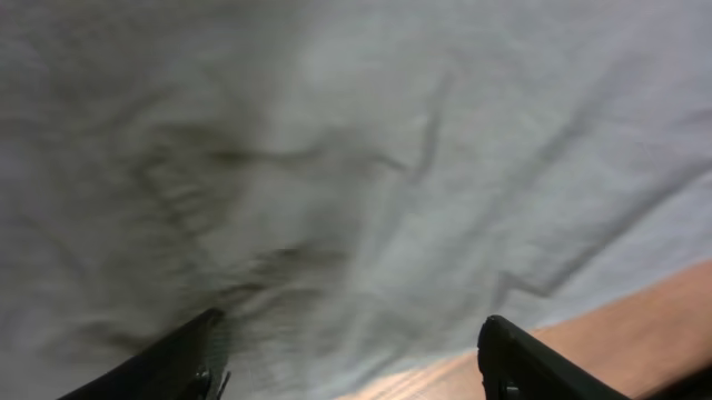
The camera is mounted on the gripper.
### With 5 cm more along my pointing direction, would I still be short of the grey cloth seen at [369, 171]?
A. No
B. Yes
B. Yes

